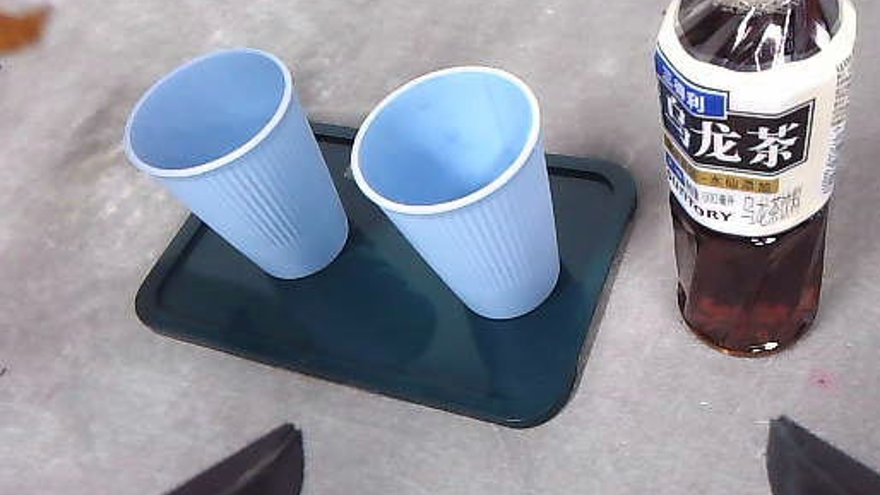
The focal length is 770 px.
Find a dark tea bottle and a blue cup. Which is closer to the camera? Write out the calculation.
Dark tea bottle: at (757, 40), depth ≈ 22.2 cm
Blue cup: at (221, 134), depth ≈ 41.2 cm
Compare the depths: 22.2 < 41.2
Closer: dark tea bottle
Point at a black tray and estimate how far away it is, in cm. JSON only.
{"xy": [374, 322], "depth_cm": 41.1}
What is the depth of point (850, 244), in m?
0.381
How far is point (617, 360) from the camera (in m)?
0.372
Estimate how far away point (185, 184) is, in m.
0.355
